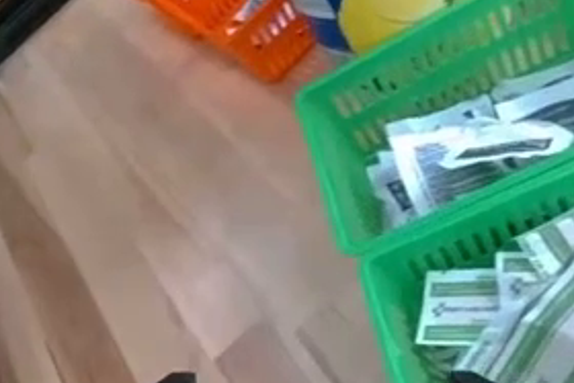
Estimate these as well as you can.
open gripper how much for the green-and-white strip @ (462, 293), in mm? ~29 millimeters
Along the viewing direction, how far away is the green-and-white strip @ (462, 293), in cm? ~26.5 centimeters
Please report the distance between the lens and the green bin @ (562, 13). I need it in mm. ~323 millimeters
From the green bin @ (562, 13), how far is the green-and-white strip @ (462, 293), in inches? ~6.4 inches
